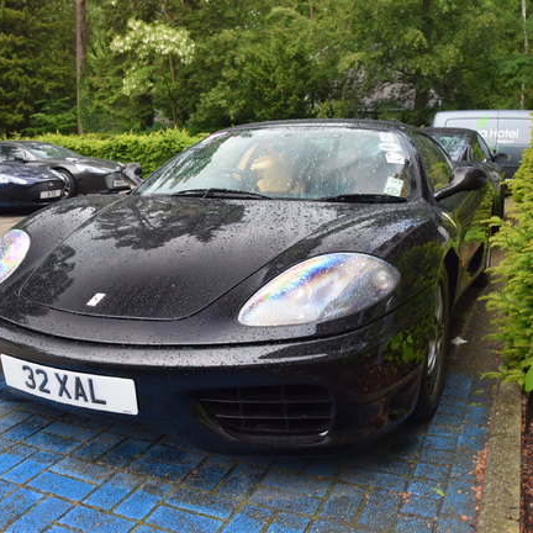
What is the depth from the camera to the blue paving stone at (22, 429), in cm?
283.4
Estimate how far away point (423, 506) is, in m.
2.184
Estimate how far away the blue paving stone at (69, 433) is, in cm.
279.5
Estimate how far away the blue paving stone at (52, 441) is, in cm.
269.1
